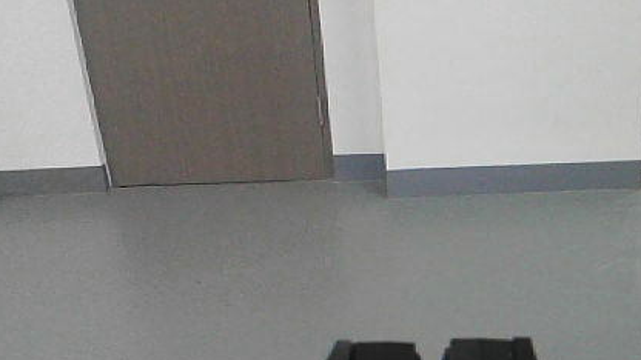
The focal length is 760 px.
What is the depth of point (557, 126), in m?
2.80
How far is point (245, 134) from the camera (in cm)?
307.2
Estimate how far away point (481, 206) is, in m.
2.75
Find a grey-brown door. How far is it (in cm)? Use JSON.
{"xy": [188, 19], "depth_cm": 291.7}
